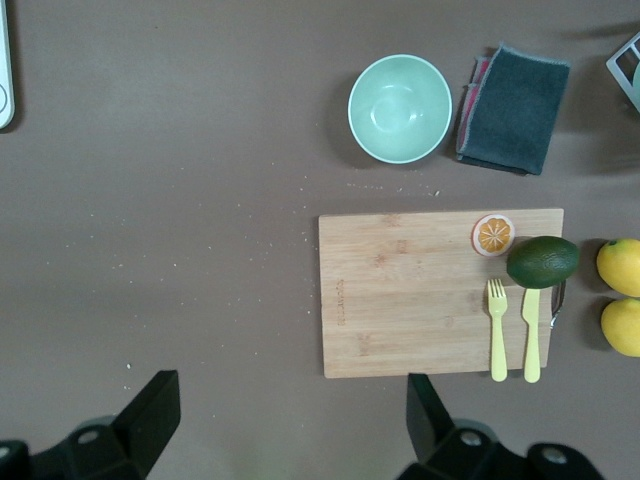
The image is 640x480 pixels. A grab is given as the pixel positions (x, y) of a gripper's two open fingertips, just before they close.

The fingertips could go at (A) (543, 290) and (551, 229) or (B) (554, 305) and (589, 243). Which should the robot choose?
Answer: A

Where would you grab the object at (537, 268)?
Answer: [[521, 291], [559, 229]]

